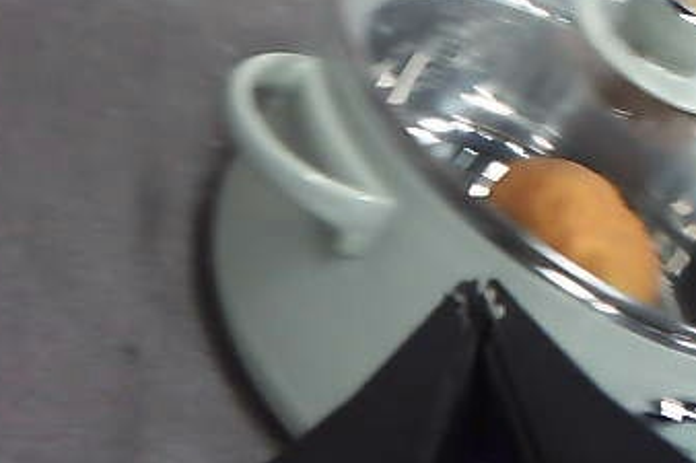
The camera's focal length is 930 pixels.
How far apart are the jaw tips and the steamer at (338,307)?

about 0.173 m

How far apart are the jaw tips and the potato at (579,227)?

about 0.223 m

